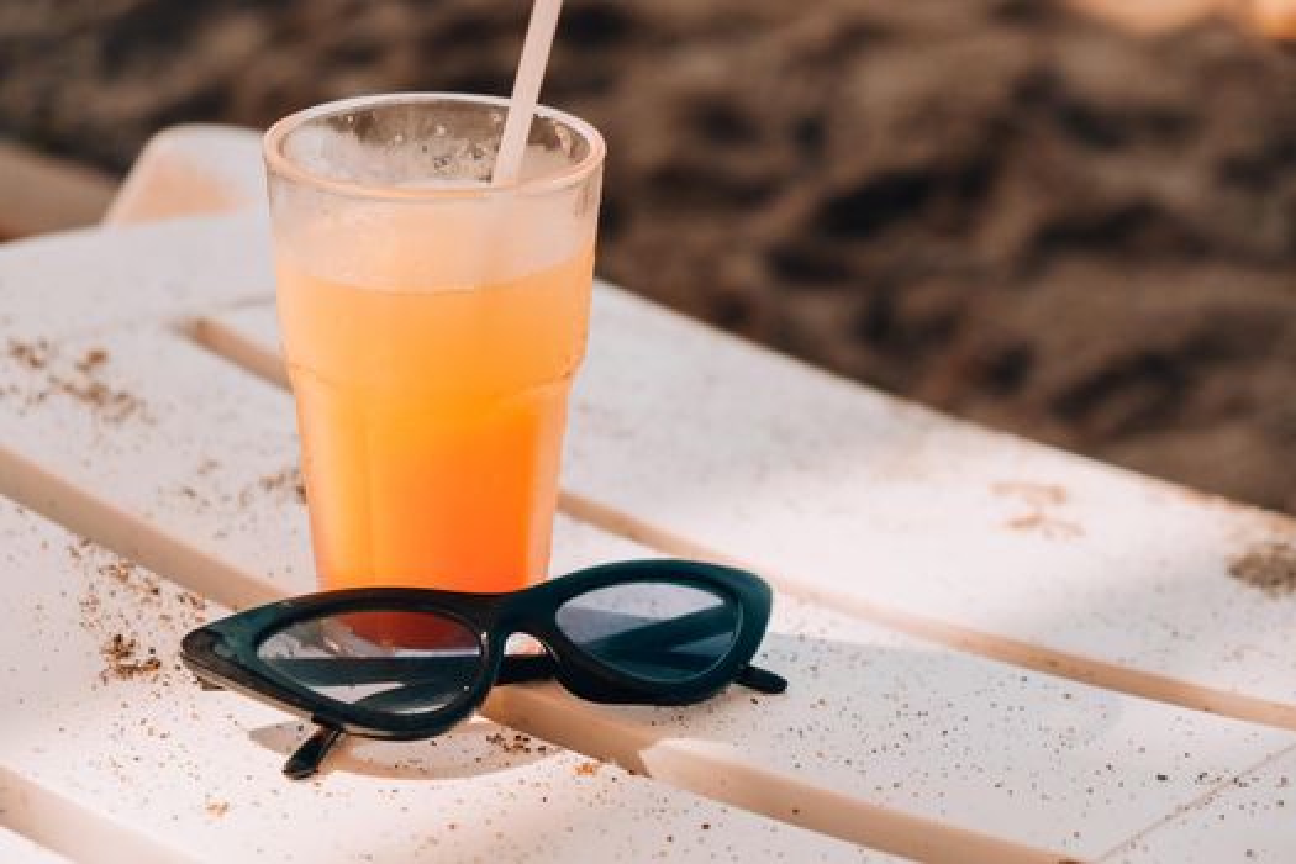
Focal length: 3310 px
To grasp the orange juice in glass, the gripper must open about 7.5 centimetres.
Measured point to point, the glass rim located at 425,193 and the orange juice in glass located at 430,332 are 3.8 centimetres apart.
Along its longest axis, the orange juice in glass measures 12.2 centimetres.
The object referred to as the black sunglasses frame is roughly 14.3 centimetres long.
In the comparison of the sunglasses and the glass rim, the larger is the sunglasses.
